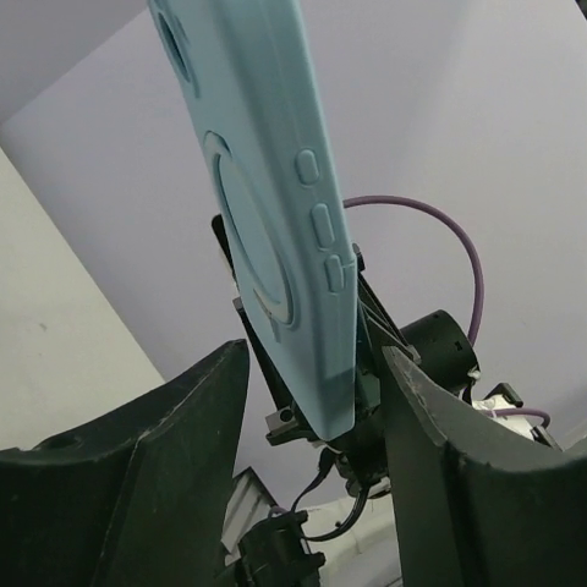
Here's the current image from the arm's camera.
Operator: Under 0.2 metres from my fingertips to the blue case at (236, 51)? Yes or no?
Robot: yes
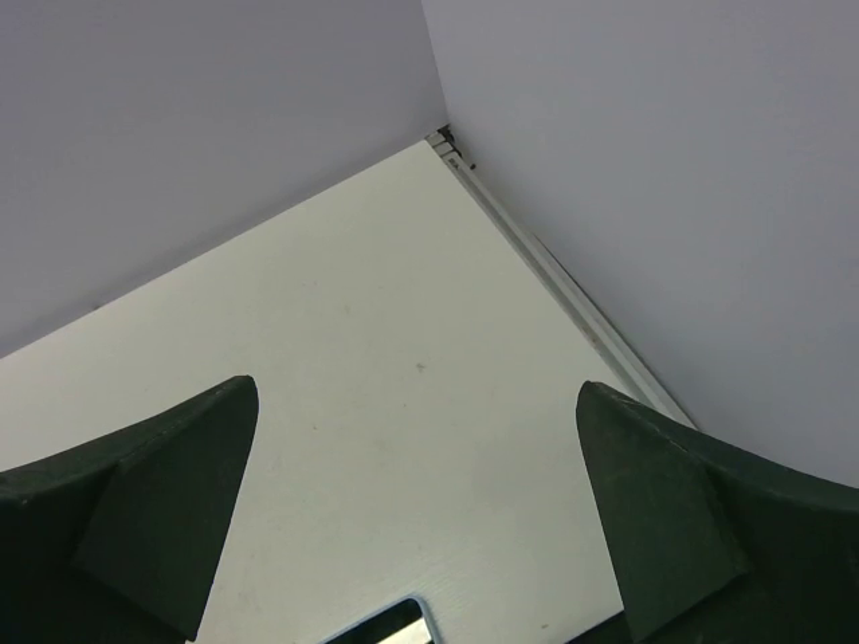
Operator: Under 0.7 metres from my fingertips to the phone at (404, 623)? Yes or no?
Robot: yes
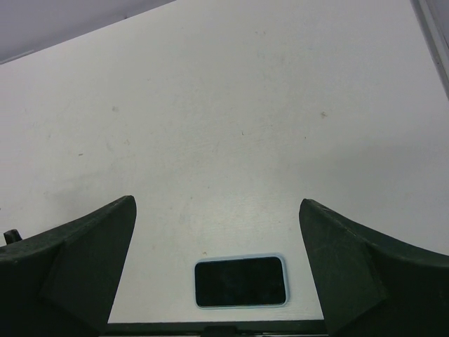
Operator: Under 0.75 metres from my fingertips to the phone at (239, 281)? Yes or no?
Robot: yes
